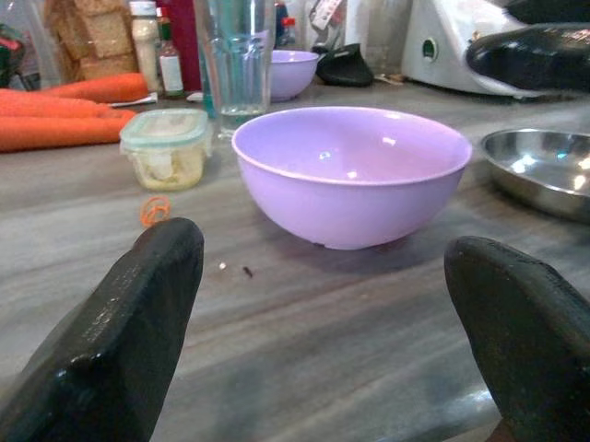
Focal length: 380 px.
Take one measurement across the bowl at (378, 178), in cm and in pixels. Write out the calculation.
True size ≈ 11.3 cm
Endpoints: (242, 178), (459, 178)
Apparent size = 459 - 242 = 217 px
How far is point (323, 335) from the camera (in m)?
0.16
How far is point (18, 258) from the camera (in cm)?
21.7
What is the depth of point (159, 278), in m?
0.07
